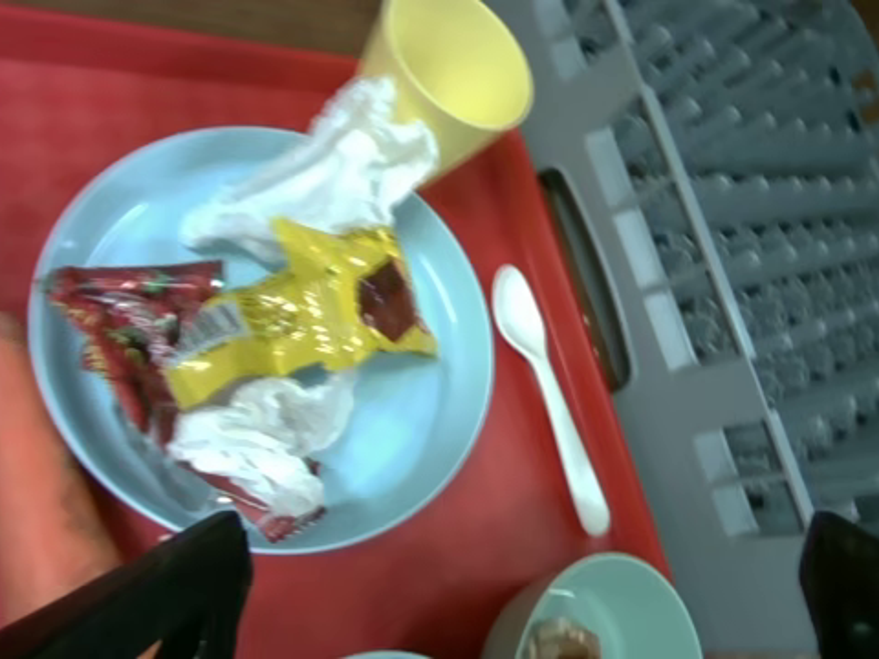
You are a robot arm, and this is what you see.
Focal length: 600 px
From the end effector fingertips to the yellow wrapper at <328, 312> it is five inches.
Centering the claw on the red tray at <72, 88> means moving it seven inches left and two inches up.
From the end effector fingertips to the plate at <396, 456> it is eight inches.
